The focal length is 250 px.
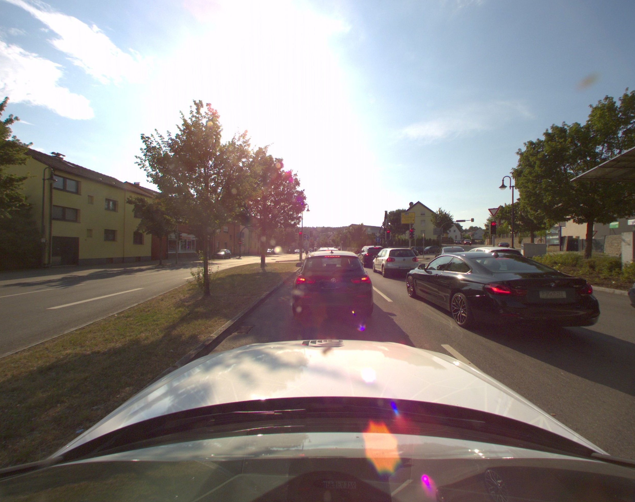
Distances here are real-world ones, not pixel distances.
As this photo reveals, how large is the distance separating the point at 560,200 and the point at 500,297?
14.2 m

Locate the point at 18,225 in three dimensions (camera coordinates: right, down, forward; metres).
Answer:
(-19.42, -1.65, 16.28)

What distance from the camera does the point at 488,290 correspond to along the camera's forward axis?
4.16m

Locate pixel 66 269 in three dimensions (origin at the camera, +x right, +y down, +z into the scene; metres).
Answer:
(-17.63, 1.29, 17.65)

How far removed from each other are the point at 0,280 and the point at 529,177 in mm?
27860

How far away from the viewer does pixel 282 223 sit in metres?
16.5

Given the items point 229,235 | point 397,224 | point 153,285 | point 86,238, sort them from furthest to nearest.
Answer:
point 397,224 > point 229,235 > point 86,238 > point 153,285

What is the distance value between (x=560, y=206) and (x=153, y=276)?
75.6 feet

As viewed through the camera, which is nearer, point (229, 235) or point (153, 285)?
point (153, 285)

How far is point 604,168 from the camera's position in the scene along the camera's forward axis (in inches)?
368

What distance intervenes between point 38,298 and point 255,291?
23.4 ft

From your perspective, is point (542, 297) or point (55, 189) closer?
point (542, 297)

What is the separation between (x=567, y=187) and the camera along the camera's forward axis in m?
12.7

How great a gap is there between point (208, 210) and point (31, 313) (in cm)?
492

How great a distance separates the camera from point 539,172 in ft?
41.4

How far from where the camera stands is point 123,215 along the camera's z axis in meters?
24.2

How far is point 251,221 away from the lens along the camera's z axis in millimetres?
16334

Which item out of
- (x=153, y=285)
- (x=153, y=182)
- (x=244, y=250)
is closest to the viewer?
(x=153, y=182)

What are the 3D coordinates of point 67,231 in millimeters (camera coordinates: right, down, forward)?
(-18888, -1423, 18950)

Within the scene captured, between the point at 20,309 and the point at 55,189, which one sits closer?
the point at 20,309

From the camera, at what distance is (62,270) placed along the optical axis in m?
17.0

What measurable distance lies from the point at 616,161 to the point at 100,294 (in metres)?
19.1

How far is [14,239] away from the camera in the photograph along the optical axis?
1590 cm
